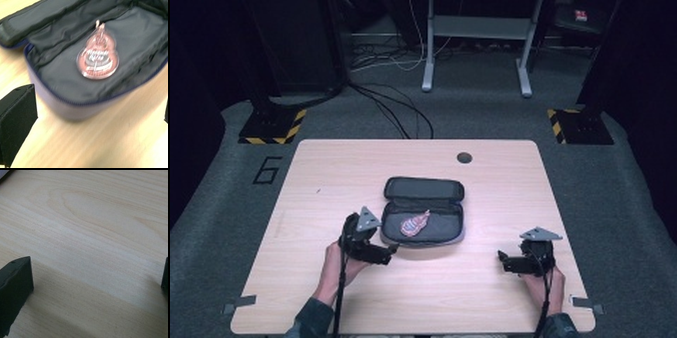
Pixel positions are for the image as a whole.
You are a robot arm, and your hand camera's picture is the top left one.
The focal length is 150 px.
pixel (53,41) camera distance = 0.212 m.
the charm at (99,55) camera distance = 0.195 m.
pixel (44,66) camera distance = 0.204 m.
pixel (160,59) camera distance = 0.169 m.
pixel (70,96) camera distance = 0.180 m.
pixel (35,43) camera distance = 0.198 m.
